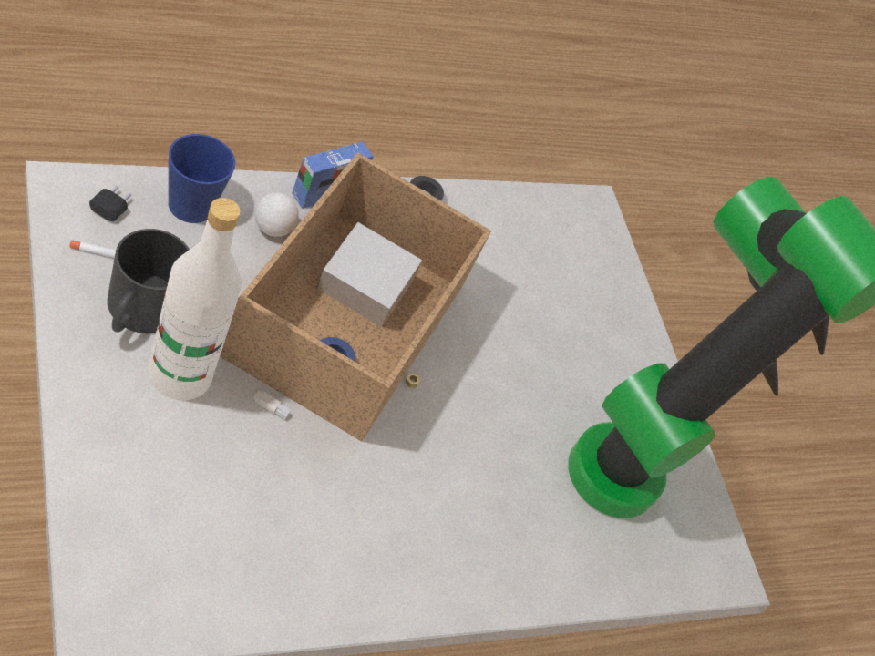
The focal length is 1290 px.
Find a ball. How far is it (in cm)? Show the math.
Position in the image: (276, 214)
Edges: (261, 229), (292, 199)
Apparent size = √((292 - 261)² + (229 - 199)²) = 43 px
Physical size ≈ 5.5 cm
Distance from the camera = focal length × physical size / apparent size = 1290 × 5.5 / 43 = 165.0 cm
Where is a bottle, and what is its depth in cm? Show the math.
Position in the image: (197, 310)
Edges: (167, 290), (234, 307)
Apparent size = √((234 - 167)² + (307 - 290)²) = 69 px
Physical size ≈ 7.3 cm
Distance from the camera = focal length × physical size / apparent size = 1290 × 7.3 / 69 = 136.5 cm
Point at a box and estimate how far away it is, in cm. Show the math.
Position in the image: (369, 274)
Edges: (335, 254), (403, 294)
Apparent size = √((403 - 335)² + (294 - 254)²) = 79 px
Physical size ≈ 10.1 cm
Distance from the camera = focal length × physical size / apparent size = 1290 × 10.1 / 79 = 164.9 cm
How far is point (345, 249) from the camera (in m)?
1.65
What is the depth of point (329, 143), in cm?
316.1
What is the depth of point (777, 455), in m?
3.02
